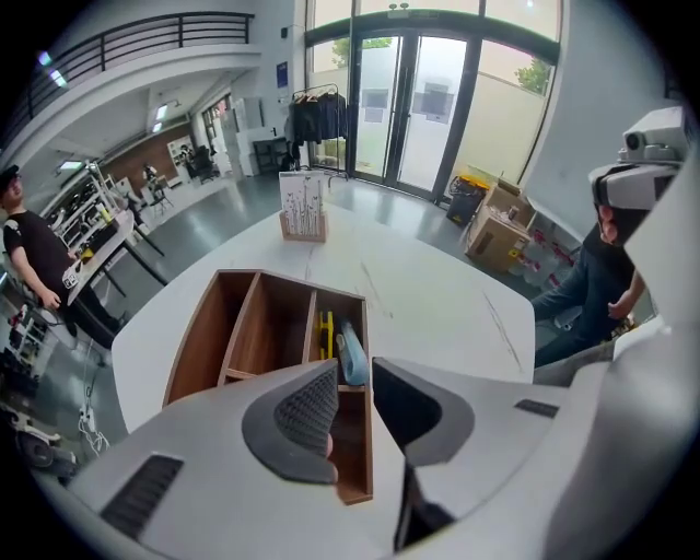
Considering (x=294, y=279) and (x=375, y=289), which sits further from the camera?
(x=375, y=289)

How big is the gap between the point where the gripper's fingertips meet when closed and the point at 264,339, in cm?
11.3

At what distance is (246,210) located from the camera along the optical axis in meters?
2.03

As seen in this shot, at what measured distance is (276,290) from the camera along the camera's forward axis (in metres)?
0.17

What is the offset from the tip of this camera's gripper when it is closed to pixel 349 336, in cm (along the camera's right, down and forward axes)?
(-1.0, 0.4, 5.2)

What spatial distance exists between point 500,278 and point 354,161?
2832 mm

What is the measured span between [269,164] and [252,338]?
3918mm

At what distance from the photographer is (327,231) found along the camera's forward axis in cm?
37.1

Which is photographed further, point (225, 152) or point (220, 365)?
point (225, 152)

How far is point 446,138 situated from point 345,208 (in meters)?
1.75

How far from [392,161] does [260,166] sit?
8.902 ft

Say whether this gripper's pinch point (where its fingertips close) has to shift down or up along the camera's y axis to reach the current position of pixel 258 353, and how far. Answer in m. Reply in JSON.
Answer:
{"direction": "down", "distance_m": 0.021}

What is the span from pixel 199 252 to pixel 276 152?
2.36 metres

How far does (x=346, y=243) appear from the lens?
36.6cm

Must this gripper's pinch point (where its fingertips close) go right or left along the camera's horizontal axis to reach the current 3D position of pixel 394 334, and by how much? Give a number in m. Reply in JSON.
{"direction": "right", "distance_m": 0.056}

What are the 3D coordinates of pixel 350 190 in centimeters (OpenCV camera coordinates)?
(-1.6, -140.4, 243.0)

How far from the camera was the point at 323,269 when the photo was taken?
0.31 m

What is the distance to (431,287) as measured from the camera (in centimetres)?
29.5

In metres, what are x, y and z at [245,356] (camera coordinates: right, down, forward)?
(-0.092, 0.066, 0.121)

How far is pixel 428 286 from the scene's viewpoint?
0.974 feet

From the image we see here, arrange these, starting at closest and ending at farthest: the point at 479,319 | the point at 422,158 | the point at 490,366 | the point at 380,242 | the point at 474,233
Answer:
the point at 490,366 < the point at 479,319 < the point at 380,242 < the point at 474,233 < the point at 422,158

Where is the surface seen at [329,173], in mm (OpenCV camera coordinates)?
(-422, -2063, 2873)

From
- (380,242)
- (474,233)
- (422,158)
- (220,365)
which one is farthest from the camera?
(422,158)

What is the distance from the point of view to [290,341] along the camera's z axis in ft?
0.68

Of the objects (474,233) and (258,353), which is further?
(474,233)

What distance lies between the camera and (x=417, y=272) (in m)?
0.32

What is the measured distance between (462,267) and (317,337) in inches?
13.44
